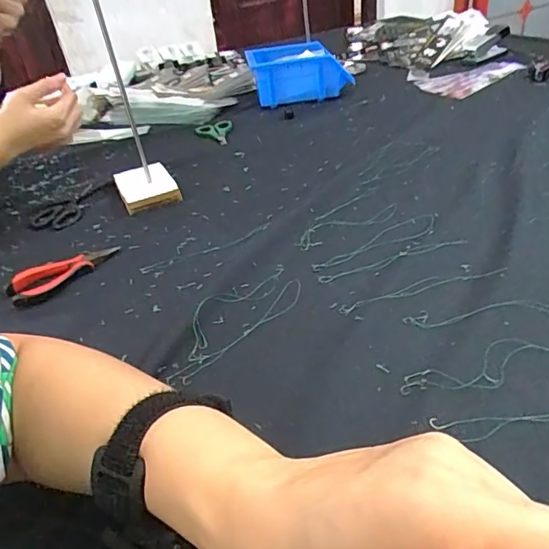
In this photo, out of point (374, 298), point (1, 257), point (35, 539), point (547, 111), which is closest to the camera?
point (35, 539)

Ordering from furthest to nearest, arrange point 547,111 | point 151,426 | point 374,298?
1. point 547,111
2. point 374,298
3. point 151,426

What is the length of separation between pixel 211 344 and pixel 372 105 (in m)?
0.615

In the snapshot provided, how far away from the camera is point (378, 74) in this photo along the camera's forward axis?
0.994m

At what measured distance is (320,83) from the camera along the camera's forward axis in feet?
2.809

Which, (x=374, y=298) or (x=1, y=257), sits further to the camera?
(x=1, y=257)

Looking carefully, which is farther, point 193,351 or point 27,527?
point 193,351

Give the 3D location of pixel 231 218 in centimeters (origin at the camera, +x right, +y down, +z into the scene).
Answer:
(-5.1, -6.7, 58.7)

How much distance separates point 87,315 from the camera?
46.7 cm

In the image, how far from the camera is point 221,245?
1.788ft

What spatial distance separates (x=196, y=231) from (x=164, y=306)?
0.439 ft

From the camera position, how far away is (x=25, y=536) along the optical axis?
11.48 inches

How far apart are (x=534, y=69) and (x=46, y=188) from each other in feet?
2.773

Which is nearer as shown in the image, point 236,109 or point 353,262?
point 353,262

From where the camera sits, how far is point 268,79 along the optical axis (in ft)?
2.804

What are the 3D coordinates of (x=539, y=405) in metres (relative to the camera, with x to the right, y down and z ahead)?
(0.181, 0.089, 0.336)

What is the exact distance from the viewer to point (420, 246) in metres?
0.505

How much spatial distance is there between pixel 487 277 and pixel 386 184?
0.217m

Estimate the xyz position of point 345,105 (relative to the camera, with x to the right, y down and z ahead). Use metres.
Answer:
(0.122, -0.292, 0.852)

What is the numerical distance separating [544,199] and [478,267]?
0.509 feet

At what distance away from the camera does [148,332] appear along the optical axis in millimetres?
441

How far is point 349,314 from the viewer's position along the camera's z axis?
0.432 m

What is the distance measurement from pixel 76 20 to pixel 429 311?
7.041 ft
